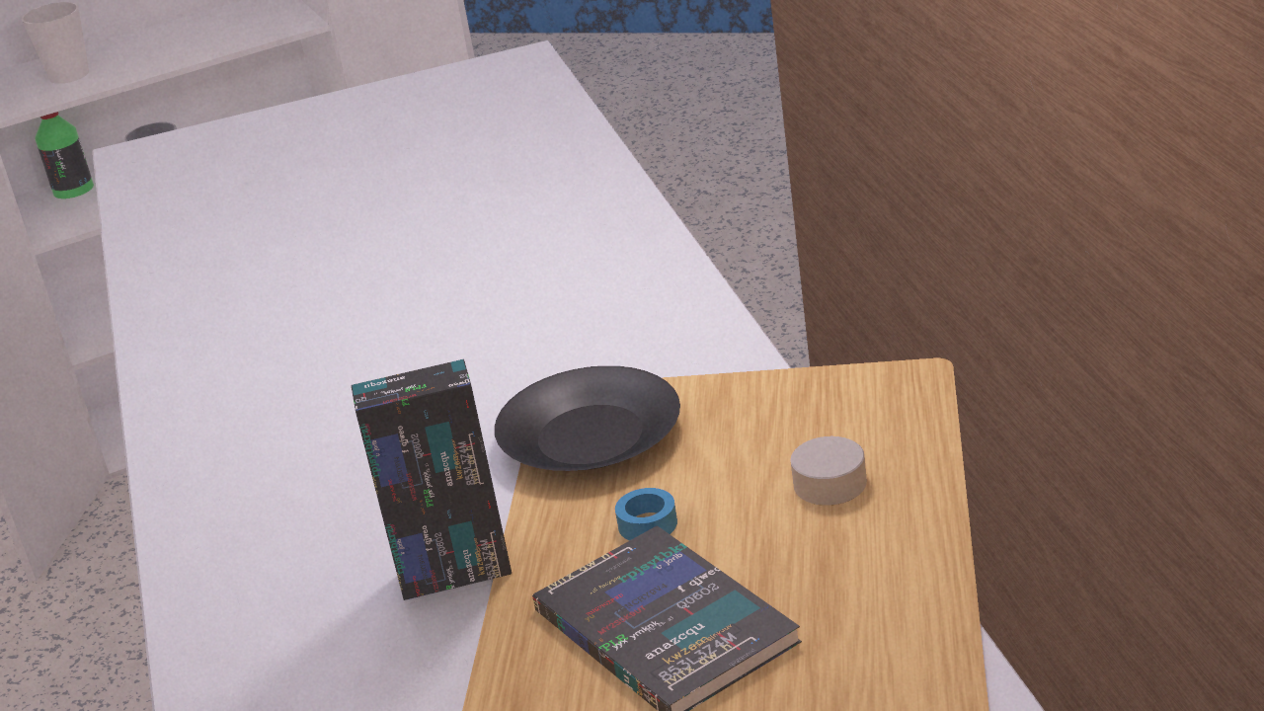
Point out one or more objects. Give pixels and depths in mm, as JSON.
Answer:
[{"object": "cylinder", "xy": [829, 470], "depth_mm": 1516}, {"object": "plate", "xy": [587, 418], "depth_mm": 1674}]

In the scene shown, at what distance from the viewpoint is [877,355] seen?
2.498 m

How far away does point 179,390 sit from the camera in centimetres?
182.8

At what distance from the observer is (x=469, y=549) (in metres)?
1.483

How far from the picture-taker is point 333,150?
2.262 meters

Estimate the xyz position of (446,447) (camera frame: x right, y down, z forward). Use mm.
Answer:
(-139, 69, 1434)

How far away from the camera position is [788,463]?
158.0 centimetres

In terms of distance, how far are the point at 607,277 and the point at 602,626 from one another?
56.4cm

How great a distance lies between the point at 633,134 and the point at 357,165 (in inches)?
79.27

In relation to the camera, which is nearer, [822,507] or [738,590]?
[738,590]

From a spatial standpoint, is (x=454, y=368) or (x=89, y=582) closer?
(x=454, y=368)

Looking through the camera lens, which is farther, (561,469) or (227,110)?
(227,110)

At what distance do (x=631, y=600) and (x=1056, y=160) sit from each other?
65.2 centimetres

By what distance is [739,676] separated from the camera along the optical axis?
1.362m

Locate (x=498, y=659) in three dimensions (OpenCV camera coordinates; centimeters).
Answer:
(-9.9, 22.5, 141.7)

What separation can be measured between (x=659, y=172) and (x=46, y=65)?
1386 mm

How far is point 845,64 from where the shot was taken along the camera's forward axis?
2.312 metres

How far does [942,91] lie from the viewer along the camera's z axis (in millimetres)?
2028
